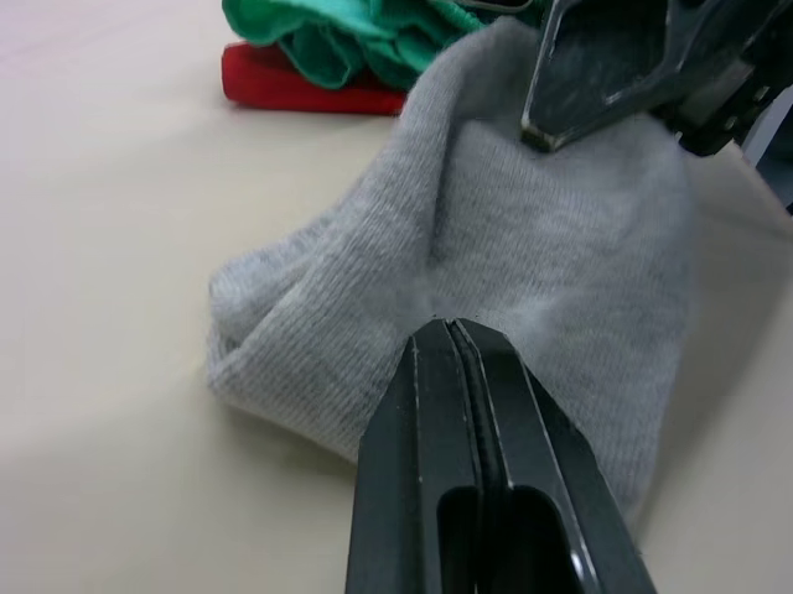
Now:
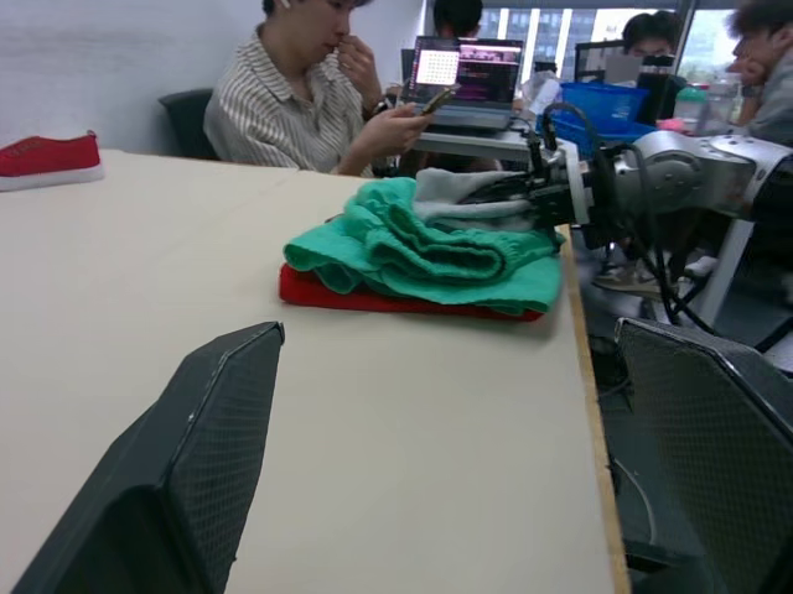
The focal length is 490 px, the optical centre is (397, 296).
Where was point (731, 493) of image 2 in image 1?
on the gripper
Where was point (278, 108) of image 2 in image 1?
out of view
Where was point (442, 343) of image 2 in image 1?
hidden
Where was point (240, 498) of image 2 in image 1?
on the gripper
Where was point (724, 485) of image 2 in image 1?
on the gripper
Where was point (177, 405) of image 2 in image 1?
on the gripper
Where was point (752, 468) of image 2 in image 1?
on the gripper
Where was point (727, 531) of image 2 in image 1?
on the gripper
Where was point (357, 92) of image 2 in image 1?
out of view
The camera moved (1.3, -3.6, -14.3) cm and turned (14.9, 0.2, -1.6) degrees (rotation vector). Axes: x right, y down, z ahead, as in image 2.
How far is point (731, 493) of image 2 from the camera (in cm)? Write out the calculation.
In image 1: it moves with the camera, so can't triangulate
Depth by eye ≈ 6.7 cm
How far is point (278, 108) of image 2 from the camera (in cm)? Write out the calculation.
In image 1: out of view, so can't triangulate
Depth by eye ≈ 93.2 cm
